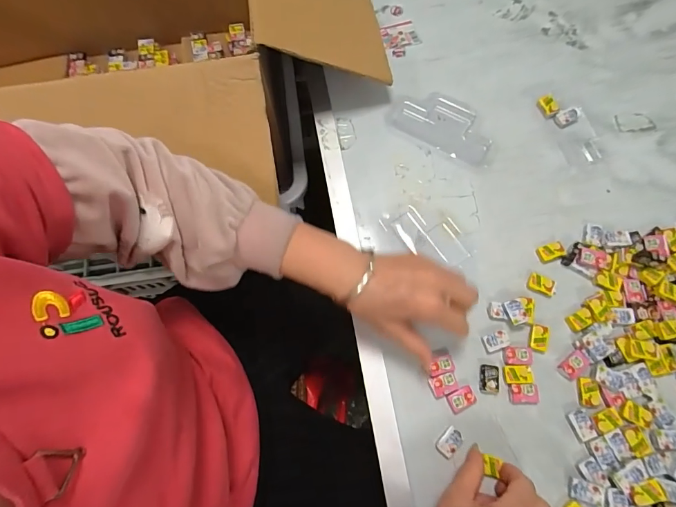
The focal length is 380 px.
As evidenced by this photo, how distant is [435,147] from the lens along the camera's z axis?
474 mm

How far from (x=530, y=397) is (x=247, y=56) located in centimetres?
43.7

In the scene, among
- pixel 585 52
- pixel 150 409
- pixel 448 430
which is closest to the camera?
pixel 150 409

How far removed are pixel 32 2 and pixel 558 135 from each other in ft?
2.655

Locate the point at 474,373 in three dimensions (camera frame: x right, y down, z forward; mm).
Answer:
(138, 122, 390)

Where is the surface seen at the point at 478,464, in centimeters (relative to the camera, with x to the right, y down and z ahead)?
(12.6, 19.0, 34.5)

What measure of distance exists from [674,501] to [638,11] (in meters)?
0.601

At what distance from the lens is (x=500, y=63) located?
507 mm

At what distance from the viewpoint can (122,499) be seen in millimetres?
204

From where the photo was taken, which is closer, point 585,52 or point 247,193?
point 247,193

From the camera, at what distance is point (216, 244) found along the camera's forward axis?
31.0 centimetres

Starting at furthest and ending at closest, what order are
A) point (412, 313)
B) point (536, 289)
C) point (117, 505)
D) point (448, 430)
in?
point (536, 289), point (448, 430), point (412, 313), point (117, 505)

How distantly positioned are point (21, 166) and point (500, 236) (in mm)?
426

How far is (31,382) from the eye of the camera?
186mm

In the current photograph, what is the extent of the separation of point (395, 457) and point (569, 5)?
63.1 centimetres

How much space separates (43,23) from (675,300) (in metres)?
0.968

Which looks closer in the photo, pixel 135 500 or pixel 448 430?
pixel 135 500

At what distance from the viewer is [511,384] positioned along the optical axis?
1.243ft

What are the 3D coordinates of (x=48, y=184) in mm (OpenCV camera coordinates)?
(-175, -41, 231)

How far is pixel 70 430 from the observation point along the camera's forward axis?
0.643 feet

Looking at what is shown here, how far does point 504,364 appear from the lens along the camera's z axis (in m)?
0.386

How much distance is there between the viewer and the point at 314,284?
33.1 cm
